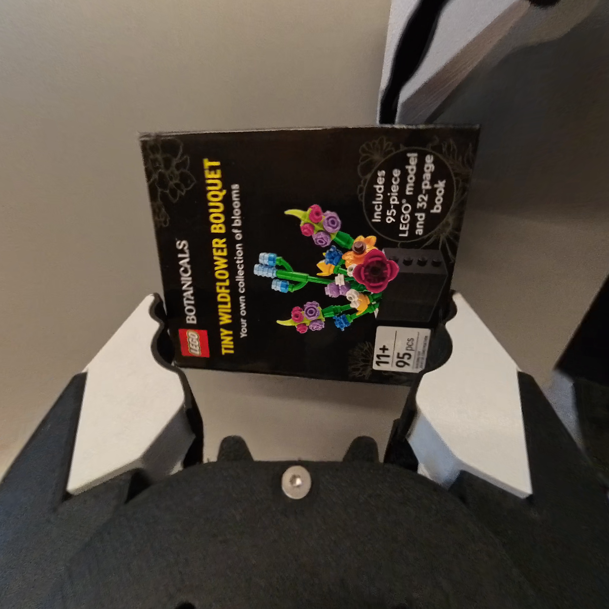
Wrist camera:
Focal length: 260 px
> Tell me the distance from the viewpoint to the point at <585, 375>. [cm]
18.9 cm
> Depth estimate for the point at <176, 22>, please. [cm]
14.2 cm
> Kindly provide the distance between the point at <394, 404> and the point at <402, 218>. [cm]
14.9 cm
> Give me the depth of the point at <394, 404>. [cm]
19.7 cm
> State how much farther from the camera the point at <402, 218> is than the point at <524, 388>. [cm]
3.2 cm
